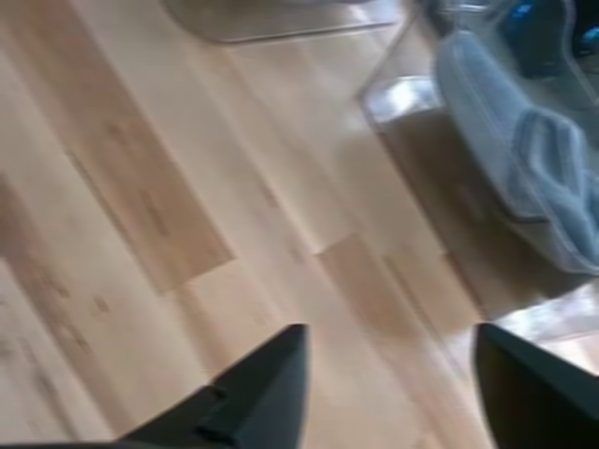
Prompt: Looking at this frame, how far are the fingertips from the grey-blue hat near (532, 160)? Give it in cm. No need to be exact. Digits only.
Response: 23

